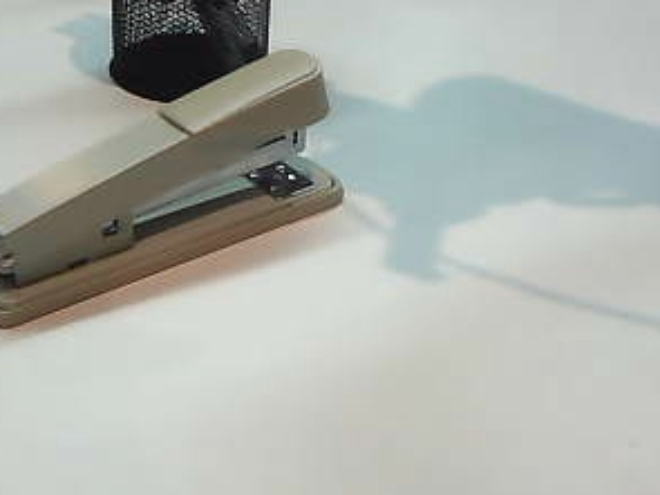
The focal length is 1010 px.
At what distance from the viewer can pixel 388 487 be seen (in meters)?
0.30

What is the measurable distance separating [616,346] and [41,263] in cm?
20.1

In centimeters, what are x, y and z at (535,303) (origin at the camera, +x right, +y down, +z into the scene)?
(7.4, 2.0, 37.8)

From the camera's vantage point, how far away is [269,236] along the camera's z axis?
40.3 cm

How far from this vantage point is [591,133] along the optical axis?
496 millimetres

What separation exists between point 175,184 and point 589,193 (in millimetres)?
183

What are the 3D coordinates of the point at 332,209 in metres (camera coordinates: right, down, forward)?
(0.001, -0.016, 0.423)

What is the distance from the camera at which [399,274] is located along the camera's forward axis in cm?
38.7

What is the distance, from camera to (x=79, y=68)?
0.52 metres

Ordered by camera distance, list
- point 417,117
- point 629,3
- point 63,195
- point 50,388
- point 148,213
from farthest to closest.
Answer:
point 629,3 → point 417,117 → point 148,213 → point 63,195 → point 50,388

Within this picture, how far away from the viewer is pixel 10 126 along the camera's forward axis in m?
0.47

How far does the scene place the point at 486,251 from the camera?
0.41 meters

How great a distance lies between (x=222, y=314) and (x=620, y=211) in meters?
0.18

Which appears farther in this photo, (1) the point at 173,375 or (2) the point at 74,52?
(2) the point at 74,52

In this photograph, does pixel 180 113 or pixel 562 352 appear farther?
pixel 180 113

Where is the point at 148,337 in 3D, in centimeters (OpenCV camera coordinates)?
(-6.2, 3.1, 34.4)

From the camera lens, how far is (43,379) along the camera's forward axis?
32.1 cm

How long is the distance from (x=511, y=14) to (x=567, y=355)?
12.68 inches

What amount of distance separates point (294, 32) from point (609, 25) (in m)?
0.18

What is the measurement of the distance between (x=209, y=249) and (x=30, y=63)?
0.660 feet

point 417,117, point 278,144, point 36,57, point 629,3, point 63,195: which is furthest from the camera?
point 629,3

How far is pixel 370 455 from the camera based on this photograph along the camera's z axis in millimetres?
306

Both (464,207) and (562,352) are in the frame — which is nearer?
(562,352)
